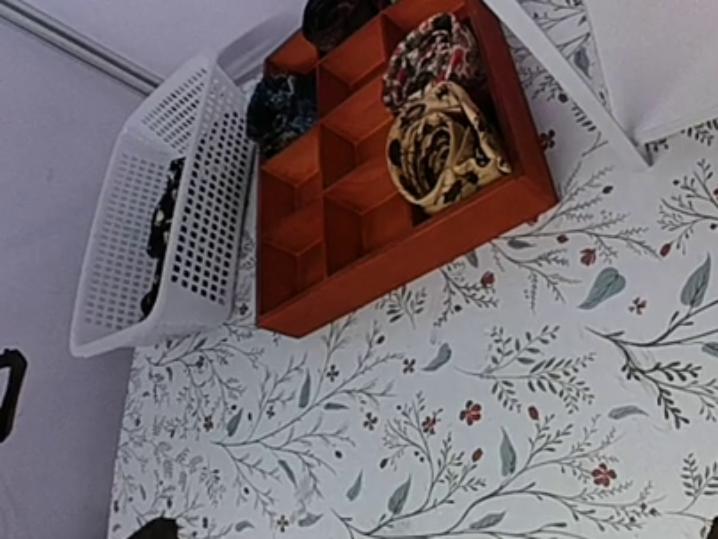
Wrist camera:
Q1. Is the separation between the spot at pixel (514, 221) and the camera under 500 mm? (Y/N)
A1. Y

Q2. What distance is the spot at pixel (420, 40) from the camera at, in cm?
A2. 45.5 cm

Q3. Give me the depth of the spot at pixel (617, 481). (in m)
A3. 0.309 m

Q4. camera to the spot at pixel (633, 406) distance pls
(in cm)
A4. 31.6 cm

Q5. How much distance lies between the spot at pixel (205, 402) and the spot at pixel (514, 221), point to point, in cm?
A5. 39.9 cm

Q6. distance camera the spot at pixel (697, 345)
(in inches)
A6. 11.8 in

